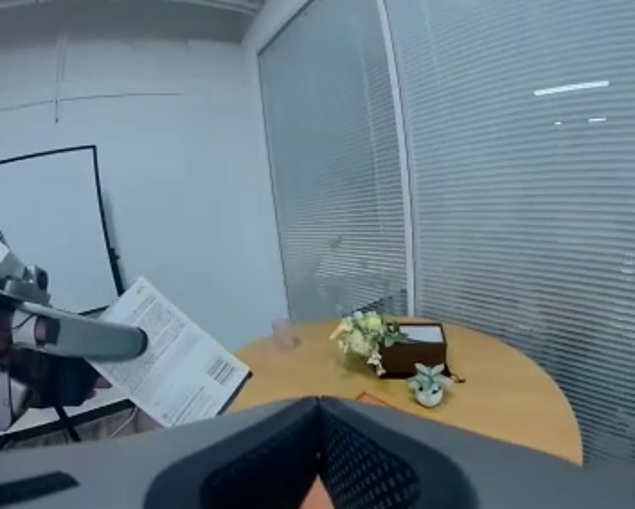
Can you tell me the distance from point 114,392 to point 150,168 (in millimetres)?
1647

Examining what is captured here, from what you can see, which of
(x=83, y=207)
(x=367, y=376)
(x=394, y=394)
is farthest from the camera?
(x=83, y=207)

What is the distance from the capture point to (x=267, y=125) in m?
1.831

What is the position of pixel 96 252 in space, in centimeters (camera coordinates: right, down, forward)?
(-123.5, -2.5, 129.3)

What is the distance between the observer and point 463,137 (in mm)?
831

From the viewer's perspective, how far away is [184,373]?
0.216 m

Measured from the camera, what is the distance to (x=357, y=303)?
1432mm

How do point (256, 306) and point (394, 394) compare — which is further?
point (256, 306)

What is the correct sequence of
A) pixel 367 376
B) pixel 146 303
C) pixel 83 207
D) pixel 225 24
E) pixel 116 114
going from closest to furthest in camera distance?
pixel 146 303
pixel 367 376
pixel 83 207
pixel 116 114
pixel 225 24

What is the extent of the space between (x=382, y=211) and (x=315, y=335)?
23.92 inches

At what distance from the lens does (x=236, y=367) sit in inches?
9.32

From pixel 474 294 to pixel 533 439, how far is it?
577mm

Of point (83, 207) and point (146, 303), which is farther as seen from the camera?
point (83, 207)

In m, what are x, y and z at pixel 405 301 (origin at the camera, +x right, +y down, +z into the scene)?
(0.390, 0.206, 1.157)

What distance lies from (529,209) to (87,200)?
2.000 m

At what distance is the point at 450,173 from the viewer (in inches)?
35.36

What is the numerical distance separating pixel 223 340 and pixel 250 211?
96.9 cm

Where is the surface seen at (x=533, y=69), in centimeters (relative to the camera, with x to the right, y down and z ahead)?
(62.8, -56.0, 59.0)

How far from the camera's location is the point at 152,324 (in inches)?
8.47

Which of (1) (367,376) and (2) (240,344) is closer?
(1) (367,376)

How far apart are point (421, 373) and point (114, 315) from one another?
608mm

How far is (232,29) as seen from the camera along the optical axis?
74.18 inches

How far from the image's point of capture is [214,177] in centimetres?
184.6
